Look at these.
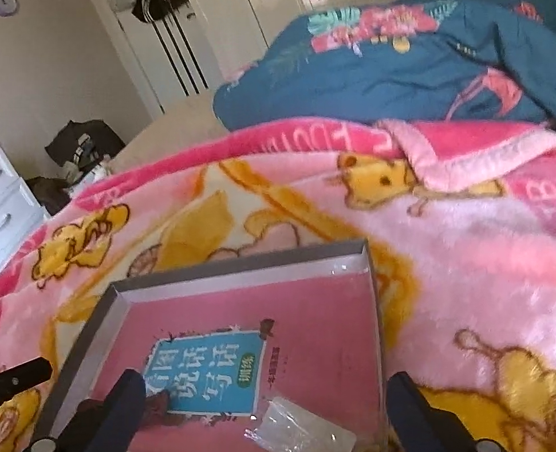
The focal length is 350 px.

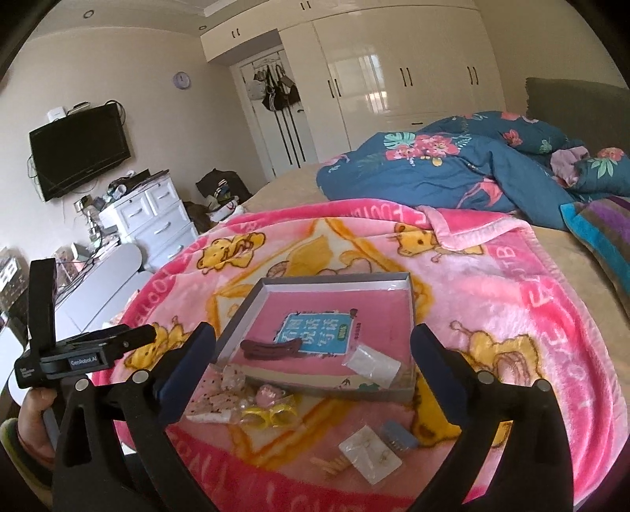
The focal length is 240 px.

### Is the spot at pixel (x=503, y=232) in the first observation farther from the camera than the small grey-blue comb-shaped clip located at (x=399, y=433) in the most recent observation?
Yes.

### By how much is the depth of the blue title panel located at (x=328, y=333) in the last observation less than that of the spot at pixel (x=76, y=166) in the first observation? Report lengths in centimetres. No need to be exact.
143 cm.

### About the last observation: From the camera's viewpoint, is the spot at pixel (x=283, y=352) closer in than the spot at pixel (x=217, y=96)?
Yes.

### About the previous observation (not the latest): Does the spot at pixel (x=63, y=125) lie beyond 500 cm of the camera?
No.

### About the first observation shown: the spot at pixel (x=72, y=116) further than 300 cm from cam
No.

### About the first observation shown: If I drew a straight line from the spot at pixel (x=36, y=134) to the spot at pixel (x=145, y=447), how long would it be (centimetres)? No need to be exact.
Approx. 233 cm.

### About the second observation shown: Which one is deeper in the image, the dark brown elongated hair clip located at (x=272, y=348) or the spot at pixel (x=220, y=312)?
The spot at pixel (x=220, y=312).

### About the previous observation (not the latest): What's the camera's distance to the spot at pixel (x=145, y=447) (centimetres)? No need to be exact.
Approx. 24 cm.

